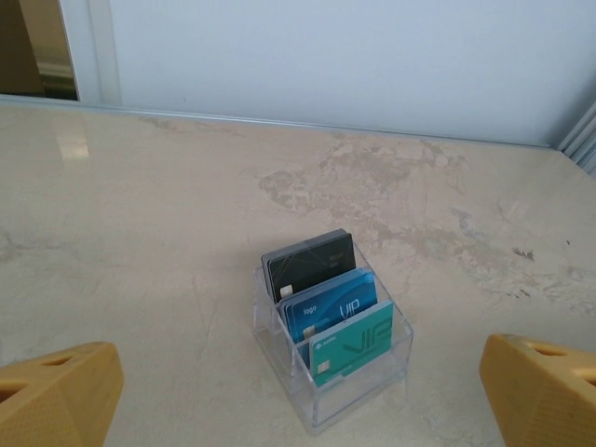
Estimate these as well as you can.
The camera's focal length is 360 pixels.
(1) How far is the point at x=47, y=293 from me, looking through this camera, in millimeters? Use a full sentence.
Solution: The point at x=47, y=293 lies at roughly 305 mm from the camera.
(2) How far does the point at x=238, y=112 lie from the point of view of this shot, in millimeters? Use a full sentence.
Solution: The depth of the point at x=238, y=112 is 664 mm.
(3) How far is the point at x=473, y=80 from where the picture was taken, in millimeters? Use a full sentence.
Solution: The point at x=473, y=80 lies at roughly 702 mm from the camera.
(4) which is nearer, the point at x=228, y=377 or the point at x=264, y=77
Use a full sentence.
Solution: Comparing how far the point at x=228, y=377 and the point at x=264, y=77 are from the camera, the nearer is the point at x=228, y=377.
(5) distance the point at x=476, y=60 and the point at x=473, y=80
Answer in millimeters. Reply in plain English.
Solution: Straight-line distance, the point at x=476, y=60 to the point at x=473, y=80: 42 mm.
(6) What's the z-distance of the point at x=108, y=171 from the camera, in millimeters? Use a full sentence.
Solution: The z-distance from the camera to the point at x=108, y=171 is 427 mm.
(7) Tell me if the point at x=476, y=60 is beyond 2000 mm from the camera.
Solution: No
